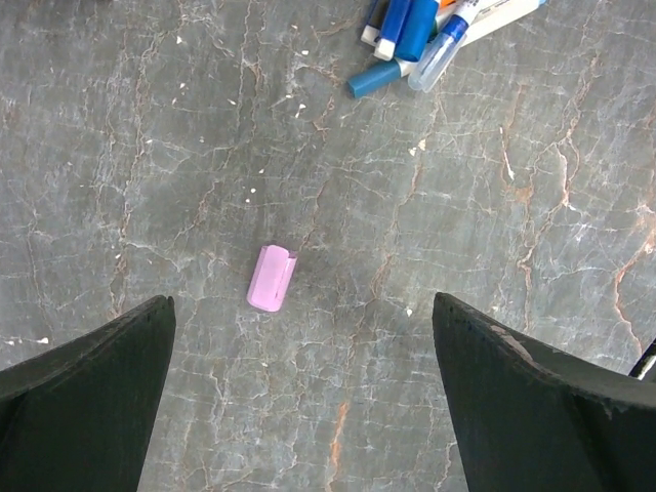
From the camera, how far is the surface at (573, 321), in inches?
12.1 inches
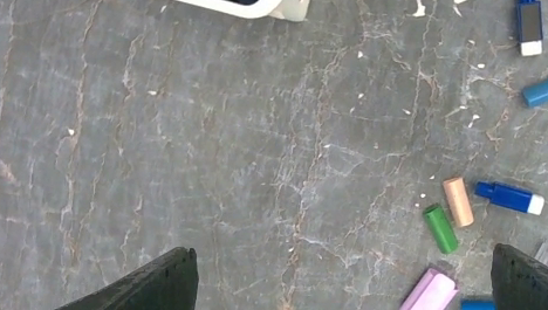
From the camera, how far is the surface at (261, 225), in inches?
14.5 inches
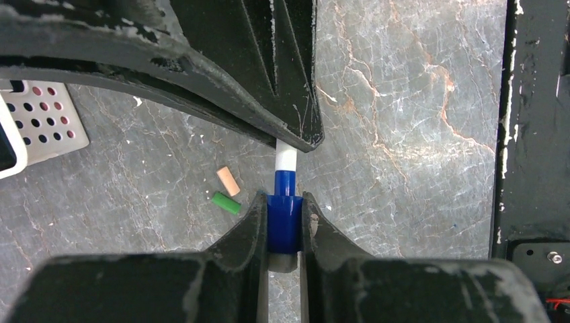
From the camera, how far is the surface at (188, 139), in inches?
11.9 inches
